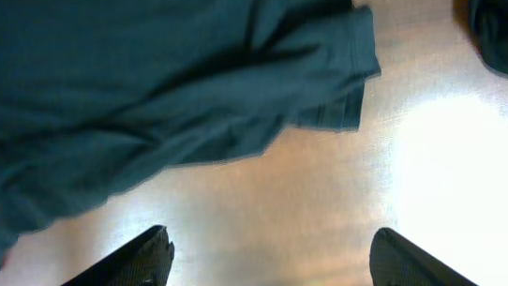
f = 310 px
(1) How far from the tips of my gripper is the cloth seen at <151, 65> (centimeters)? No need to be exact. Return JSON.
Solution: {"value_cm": 28}
